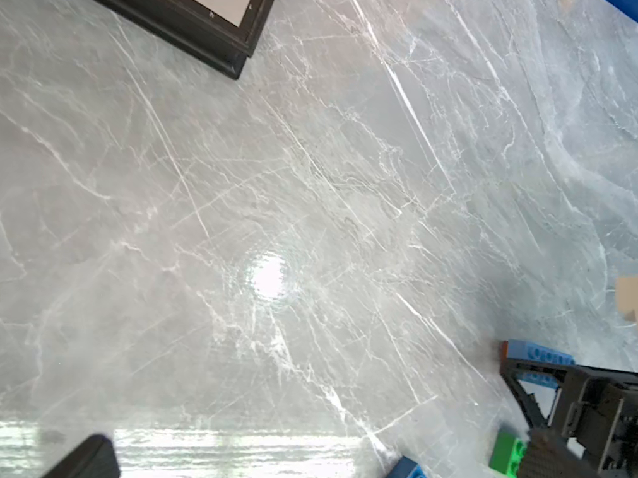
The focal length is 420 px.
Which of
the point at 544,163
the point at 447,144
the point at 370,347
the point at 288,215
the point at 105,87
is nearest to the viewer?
the point at 105,87

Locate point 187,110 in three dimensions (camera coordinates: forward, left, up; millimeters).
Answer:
(298, 94, 86)

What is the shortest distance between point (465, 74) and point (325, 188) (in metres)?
0.207

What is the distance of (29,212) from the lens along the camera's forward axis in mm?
252

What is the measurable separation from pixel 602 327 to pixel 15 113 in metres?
0.580

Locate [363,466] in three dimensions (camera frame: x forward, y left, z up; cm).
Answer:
(33.4, -3.4, -16.3)

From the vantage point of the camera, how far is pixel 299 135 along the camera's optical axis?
33.6 cm

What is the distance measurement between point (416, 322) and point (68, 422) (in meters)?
0.259

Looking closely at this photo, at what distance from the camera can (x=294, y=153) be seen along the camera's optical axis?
332mm

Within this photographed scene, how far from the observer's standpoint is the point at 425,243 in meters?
0.382

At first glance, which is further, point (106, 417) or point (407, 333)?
point (407, 333)

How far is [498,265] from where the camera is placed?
1.376 ft

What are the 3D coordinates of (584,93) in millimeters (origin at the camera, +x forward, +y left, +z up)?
(518, -332, 172)

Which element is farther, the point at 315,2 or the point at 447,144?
the point at 447,144

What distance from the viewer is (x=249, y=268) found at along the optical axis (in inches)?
12.10

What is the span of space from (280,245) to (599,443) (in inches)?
9.93

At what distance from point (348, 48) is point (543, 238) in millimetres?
280

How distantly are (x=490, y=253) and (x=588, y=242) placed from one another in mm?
161

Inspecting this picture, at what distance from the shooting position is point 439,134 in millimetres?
403

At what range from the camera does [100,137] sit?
0.272 meters

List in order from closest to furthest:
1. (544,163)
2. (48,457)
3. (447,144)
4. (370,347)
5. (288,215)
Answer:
(48,457)
(288,215)
(370,347)
(447,144)
(544,163)

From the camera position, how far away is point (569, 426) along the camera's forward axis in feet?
1.012

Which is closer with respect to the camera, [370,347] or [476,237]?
[370,347]
